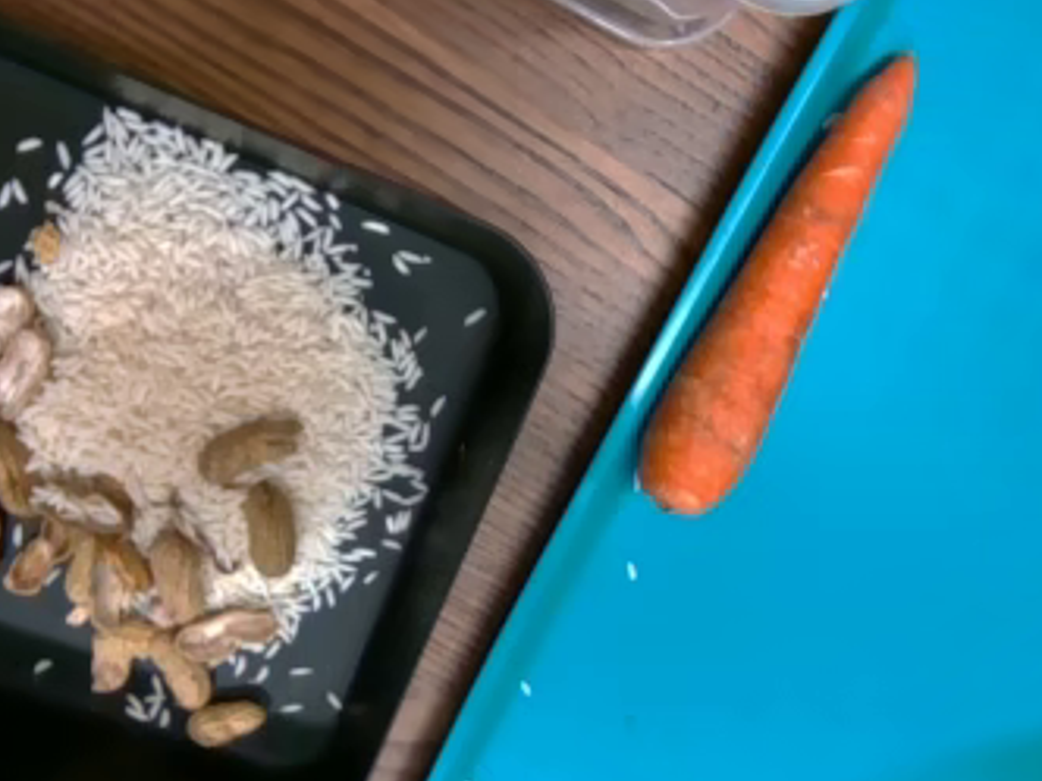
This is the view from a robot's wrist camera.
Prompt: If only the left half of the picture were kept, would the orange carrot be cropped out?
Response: Yes.

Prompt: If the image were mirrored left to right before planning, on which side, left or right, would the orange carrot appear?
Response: Left.

